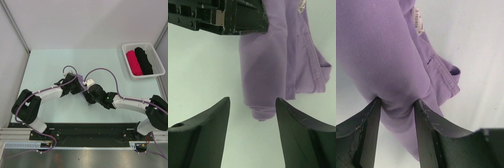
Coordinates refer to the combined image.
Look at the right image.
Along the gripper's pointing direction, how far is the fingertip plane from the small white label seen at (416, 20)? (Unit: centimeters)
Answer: 9.4 cm.
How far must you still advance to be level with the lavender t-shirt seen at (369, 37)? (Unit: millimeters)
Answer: 22 mm.
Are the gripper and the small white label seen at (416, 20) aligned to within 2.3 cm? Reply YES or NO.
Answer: NO.
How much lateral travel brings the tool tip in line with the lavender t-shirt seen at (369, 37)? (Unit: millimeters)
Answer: 20 mm to the left.
